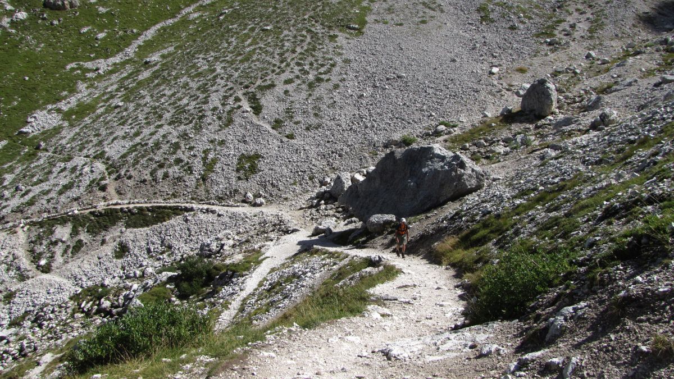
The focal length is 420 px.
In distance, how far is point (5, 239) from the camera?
168ft

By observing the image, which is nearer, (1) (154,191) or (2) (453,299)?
(2) (453,299)

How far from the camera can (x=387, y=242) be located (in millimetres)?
31531

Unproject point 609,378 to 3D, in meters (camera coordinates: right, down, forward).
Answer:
(4.72, 3.27, 7.25)

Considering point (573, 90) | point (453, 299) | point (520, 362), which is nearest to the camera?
point (520, 362)

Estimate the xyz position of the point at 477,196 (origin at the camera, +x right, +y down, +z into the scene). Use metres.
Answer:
(10.40, 0.54, 31.08)

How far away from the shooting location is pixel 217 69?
3105 inches

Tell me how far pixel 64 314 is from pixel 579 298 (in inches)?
1777

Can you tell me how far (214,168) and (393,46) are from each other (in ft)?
140

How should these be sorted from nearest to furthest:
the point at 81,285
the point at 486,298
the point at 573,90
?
the point at 486,298 < the point at 81,285 < the point at 573,90

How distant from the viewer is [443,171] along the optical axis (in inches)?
1320

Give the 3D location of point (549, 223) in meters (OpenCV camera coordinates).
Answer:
(9.83, 1.56, 19.42)

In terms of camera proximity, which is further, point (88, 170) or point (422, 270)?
point (88, 170)

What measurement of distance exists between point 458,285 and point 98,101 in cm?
7885

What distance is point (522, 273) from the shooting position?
13.0 meters

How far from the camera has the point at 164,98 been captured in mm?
73125

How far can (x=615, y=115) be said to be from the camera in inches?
1531

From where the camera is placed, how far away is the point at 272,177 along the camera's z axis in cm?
5609

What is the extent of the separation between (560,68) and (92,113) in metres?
78.5

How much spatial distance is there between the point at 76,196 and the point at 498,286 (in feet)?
195

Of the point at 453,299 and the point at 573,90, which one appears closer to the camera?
the point at 453,299

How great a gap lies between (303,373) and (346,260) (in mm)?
17172

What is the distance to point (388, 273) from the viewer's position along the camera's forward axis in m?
22.2
